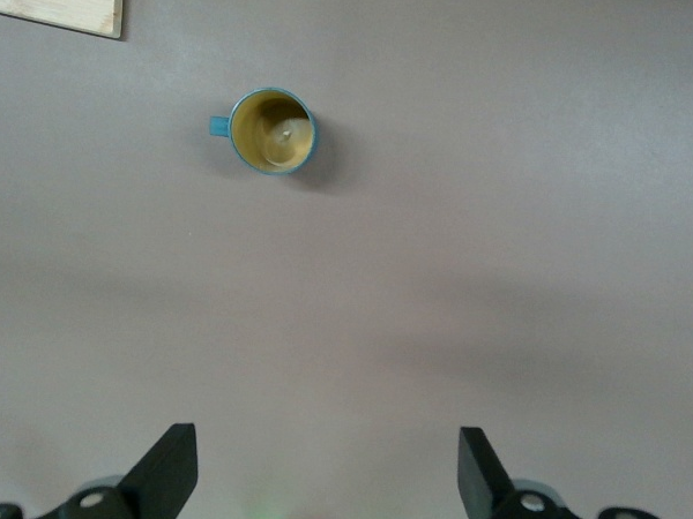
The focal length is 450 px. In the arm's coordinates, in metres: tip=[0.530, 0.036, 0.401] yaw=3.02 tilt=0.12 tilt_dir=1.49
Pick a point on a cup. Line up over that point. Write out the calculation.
Cup: pixel (269, 127)
Going straight down, the gripper lands at: (347, 246)
Error right in the image ≈ -0.087 m
Error up in the image ≈ 0.143 m
Image right, in the arm's axes = (cos(yaw), sin(yaw)) = (cos(3.02), sin(3.02)) = (-0.993, 0.121)
Image up, in the arm's axes = (-sin(yaw), cos(yaw)) = (-0.121, -0.993)
Move = error right × image right + error up × image up = -0.087 × (-0.993, 0.121) + 0.143 × (-0.121, -0.993) = (0.069, -0.153) m
Target = tip + move = (0.530, 0.036) + (0.069, -0.153) = (0.599, -0.117) m
Length of the move = √(0.069² + (-0.153)²) = 0.168 m
Already lined up (within 0.02 m)? 0.168 ≥ 0.02, so no
